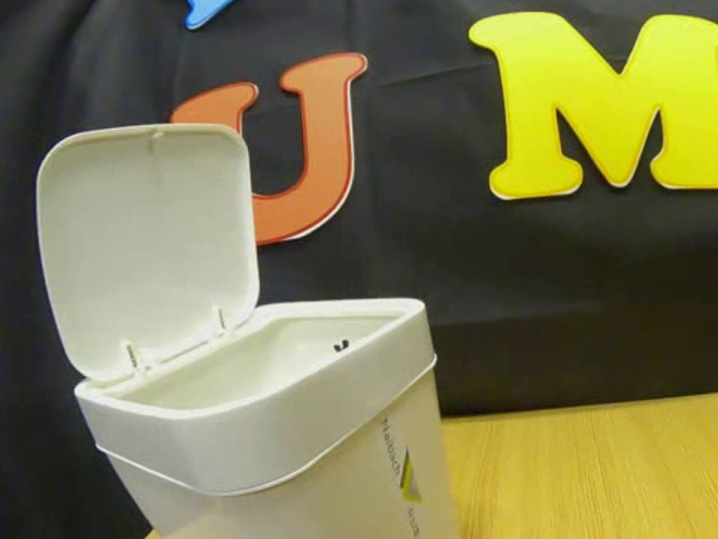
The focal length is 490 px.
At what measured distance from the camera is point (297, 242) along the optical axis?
2.078 ft

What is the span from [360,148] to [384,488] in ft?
1.553

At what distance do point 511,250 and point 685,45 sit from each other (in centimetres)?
40.2

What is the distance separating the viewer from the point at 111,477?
0.731m

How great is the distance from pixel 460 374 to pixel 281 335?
308 mm

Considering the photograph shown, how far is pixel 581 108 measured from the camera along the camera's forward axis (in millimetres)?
508

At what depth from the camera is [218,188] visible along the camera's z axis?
39.7 centimetres

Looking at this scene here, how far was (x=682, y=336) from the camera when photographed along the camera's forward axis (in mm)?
521

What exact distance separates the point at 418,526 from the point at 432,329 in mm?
347

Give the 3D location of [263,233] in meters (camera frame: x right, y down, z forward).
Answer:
(-0.132, -0.059, 0.647)

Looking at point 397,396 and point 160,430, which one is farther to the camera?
point 397,396

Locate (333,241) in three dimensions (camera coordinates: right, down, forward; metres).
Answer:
(-0.034, -0.042, 0.619)

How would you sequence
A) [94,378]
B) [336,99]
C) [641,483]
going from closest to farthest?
[94,378]
[641,483]
[336,99]

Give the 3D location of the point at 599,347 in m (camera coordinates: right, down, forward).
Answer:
(0.312, 0.109, 0.558)

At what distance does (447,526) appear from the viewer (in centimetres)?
31.5

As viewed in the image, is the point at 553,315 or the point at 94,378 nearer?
the point at 94,378

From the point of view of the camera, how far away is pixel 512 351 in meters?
0.588

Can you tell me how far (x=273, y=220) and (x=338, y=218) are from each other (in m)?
0.092

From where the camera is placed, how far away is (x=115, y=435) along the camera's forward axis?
0.251 meters

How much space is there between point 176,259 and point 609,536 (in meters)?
0.478

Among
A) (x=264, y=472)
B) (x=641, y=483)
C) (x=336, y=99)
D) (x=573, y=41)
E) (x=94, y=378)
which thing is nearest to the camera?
(x=264, y=472)

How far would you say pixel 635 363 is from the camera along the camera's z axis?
0.555 metres

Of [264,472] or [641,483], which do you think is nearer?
[264,472]
